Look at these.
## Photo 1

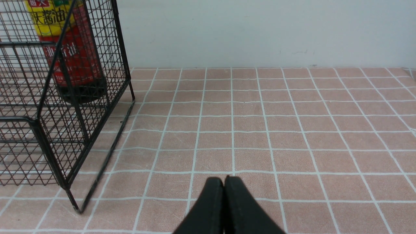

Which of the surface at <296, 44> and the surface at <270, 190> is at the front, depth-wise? the surface at <270, 190>
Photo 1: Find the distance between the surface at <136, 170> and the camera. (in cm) 36.7 cm
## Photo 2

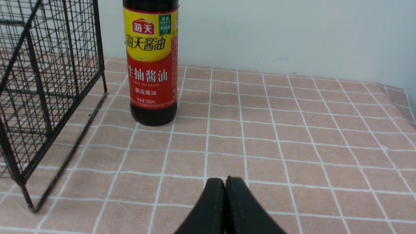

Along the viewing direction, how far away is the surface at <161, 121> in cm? 41.7 cm
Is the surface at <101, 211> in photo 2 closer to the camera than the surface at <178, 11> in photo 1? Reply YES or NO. YES
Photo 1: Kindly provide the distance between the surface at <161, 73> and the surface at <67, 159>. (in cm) 29.1 cm
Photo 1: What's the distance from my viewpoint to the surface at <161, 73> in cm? 59.6 cm
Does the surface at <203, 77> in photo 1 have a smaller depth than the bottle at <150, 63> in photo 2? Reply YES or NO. NO
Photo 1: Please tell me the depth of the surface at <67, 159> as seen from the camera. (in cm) 35.2 cm
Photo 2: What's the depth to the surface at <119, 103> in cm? 46.0 cm
